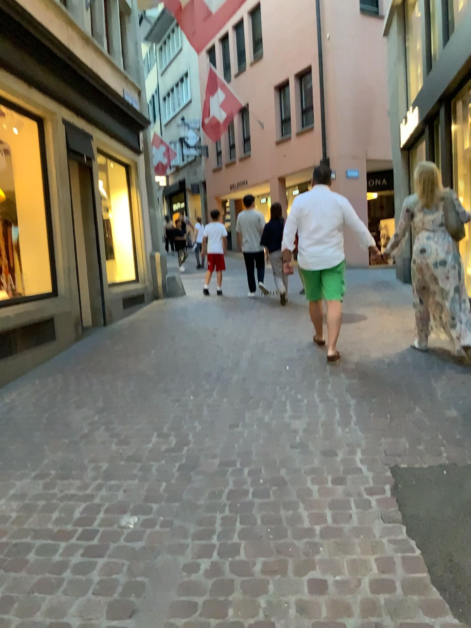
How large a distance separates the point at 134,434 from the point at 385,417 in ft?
5.37

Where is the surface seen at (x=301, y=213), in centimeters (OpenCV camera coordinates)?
(61, -84, 471)

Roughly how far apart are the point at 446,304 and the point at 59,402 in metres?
3.29

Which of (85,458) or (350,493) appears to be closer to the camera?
(350,493)

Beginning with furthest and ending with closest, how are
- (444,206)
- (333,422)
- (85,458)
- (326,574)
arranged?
(444,206) > (333,422) > (85,458) > (326,574)

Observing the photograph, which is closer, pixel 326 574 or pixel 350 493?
pixel 326 574

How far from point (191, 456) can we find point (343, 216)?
266cm

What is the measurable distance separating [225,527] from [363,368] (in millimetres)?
2521

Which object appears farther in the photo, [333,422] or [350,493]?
[333,422]

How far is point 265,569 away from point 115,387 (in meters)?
2.72

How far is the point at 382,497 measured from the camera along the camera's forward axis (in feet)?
7.99

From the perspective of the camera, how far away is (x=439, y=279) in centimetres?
443

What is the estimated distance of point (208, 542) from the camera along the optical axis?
220cm

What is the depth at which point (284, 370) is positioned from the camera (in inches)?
183

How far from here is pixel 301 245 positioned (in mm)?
4742

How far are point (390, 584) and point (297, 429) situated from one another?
150 cm

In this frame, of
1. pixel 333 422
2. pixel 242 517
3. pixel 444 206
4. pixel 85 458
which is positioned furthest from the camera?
pixel 444 206

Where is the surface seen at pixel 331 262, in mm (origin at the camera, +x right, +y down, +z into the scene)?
(875, -404, 4723)

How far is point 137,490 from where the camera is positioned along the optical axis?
269 cm

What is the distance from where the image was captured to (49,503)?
2.62 m

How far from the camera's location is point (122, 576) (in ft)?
6.66

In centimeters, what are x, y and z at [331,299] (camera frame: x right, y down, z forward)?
(90, -7, 488)

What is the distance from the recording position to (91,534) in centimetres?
232
